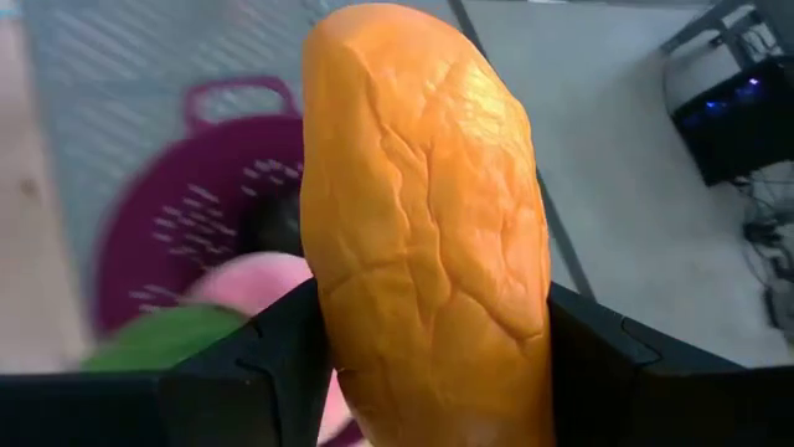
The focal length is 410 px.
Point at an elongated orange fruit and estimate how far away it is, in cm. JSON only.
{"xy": [426, 235], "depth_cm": 7.2}
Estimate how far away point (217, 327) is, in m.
0.135
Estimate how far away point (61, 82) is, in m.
0.328
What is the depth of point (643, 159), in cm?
203.1
